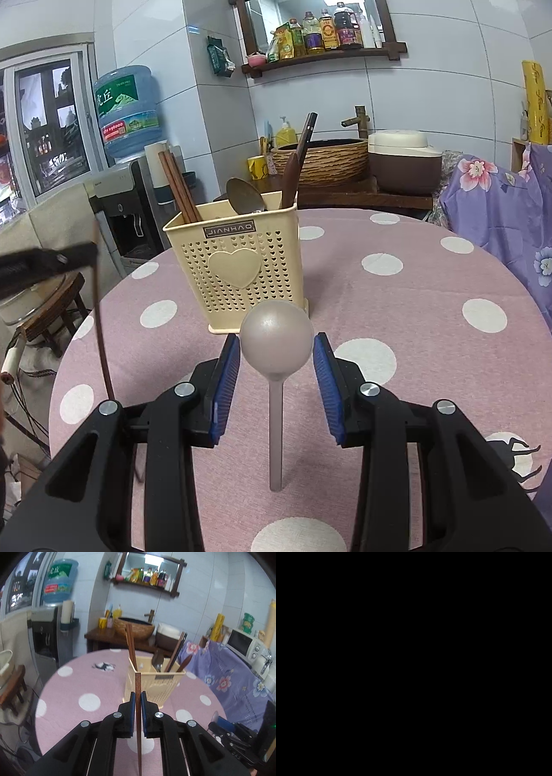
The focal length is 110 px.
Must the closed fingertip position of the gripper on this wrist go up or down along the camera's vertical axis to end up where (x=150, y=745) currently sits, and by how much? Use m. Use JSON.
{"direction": "down", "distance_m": 0.166}

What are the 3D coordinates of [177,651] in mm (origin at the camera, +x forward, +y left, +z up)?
(299, -117, 49)

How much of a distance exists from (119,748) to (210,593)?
1.65 m

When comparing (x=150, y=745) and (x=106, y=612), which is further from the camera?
(x=106, y=612)

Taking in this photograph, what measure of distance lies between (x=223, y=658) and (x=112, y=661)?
38.92 inches

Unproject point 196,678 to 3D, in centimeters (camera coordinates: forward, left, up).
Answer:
(57.1, -35.7, -6.5)

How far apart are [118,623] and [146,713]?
33.57 inches

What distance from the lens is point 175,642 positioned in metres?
0.77

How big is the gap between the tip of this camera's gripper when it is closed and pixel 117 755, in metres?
0.18

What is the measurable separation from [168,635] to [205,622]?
31.97 inches

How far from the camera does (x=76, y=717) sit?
0.761ft

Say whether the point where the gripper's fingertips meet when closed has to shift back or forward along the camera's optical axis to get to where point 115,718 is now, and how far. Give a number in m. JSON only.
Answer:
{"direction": "back", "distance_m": 0.058}

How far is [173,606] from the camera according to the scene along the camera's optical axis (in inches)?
40.65

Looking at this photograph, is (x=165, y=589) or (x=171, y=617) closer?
(x=165, y=589)

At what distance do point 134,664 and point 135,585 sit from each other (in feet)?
3.69

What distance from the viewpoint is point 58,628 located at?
1.880 feet

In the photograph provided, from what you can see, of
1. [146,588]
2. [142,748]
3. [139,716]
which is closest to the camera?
[139,716]

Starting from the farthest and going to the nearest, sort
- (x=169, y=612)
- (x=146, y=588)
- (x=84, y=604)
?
(x=169, y=612)
(x=146, y=588)
(x=84, y=604)

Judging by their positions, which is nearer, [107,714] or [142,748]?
[142,748]

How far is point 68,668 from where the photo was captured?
1.262 ft

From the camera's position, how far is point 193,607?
1009 millimetres

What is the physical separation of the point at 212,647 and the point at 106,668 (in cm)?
111.8

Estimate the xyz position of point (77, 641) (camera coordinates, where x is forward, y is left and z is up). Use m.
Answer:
(0.873, 0.591, 0.252)

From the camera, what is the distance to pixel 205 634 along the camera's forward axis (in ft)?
3.86

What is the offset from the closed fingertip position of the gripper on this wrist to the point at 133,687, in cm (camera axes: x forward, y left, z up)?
(10.9, 1.0, -1.0)

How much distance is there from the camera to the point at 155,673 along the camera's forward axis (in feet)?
0.74

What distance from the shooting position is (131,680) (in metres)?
0.24
